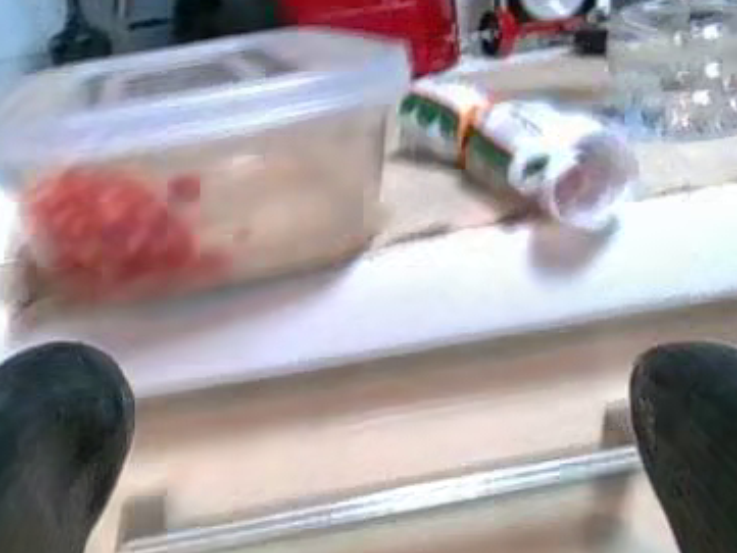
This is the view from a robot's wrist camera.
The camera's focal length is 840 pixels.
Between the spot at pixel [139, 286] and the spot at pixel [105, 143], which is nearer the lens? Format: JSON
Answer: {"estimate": "spot at pixel [105, 143]"}
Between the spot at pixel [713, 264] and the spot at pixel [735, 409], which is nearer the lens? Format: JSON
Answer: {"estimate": "spot at pixel [735, 409]"}
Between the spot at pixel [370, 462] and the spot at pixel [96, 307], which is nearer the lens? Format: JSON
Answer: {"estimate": "spot at pixel [96, 307]"}
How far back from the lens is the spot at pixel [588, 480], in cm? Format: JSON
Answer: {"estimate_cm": 31}
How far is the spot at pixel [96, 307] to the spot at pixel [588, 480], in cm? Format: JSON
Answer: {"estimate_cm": 19}
